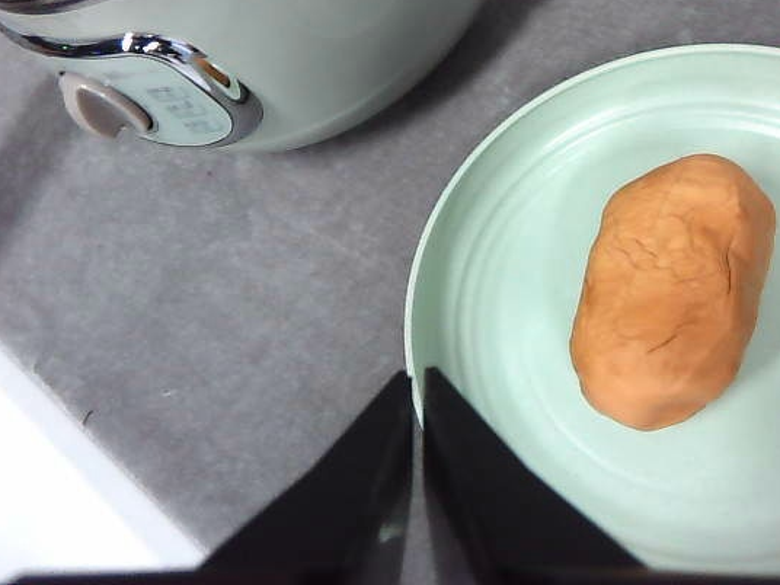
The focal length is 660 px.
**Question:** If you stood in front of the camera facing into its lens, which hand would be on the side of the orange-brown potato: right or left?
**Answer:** Left.

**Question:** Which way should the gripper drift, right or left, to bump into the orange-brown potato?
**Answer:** Right.

